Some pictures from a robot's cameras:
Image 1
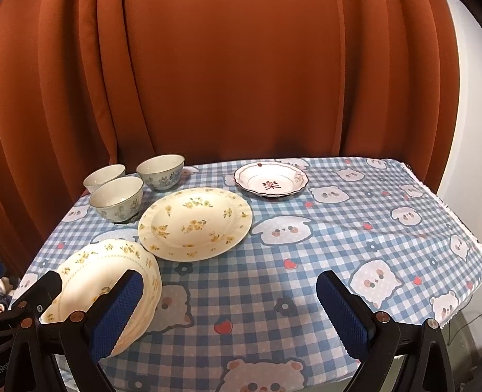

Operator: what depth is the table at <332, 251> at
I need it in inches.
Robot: 12.8 inches
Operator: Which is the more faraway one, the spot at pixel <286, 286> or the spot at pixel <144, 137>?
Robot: The spot at pixel <144, 137>
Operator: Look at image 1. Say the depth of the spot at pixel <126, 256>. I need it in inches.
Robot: 11.5 inches
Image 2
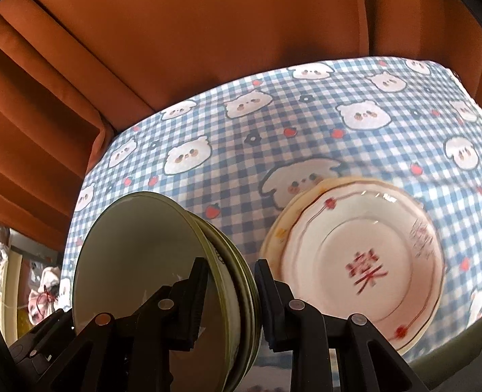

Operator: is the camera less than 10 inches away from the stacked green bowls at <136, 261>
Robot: Yes
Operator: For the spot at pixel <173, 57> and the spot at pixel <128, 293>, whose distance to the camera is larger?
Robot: The spot at pixel <173, 57>
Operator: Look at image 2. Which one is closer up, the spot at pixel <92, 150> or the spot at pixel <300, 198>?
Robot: The spot at pixel <300, 198>
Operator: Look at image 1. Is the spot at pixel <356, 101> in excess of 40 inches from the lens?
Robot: No
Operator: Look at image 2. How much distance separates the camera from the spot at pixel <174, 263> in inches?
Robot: 4.8 inches
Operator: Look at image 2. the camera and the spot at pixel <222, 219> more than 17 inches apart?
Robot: No
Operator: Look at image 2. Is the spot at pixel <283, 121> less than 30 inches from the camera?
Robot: Yes
